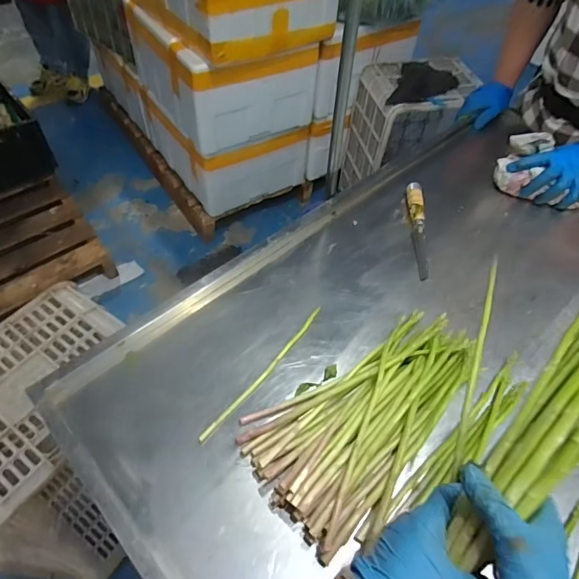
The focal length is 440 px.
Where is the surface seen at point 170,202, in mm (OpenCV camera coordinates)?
(-518, -381, 1920)

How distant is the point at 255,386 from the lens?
0.58 m

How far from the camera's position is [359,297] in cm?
68.5

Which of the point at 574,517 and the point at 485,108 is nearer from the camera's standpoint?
the point at 574,517

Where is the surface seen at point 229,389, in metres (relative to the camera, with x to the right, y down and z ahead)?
(-0.079, 0.133, 0.583)

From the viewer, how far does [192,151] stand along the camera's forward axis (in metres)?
1.53

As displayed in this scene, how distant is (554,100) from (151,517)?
100.2 centimetres

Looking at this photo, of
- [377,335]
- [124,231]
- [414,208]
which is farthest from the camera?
[124,231]

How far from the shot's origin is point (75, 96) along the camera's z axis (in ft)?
7.76

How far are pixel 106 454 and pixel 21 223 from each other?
144.7 cm

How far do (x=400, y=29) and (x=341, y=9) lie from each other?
0.24 metres

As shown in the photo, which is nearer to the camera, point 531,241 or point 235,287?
point 235,287

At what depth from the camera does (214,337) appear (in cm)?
63.0

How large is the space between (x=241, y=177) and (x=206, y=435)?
1283mm

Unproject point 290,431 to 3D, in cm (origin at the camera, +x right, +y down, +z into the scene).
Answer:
(0.1, 17.1, 52.9)

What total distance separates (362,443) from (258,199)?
1421 mm

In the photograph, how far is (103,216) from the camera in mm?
1836

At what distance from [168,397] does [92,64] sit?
2.34 m

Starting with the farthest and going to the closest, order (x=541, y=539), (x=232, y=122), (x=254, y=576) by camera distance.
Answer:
1. (x=232, y=122)
2. (x=254, y=576)
3. (x=541, y=539)

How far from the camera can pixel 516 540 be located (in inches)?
12.26

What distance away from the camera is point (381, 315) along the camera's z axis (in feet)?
2.19

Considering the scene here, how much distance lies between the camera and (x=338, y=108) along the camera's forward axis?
2.172 feet

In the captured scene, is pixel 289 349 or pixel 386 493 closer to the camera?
pixel 386 493
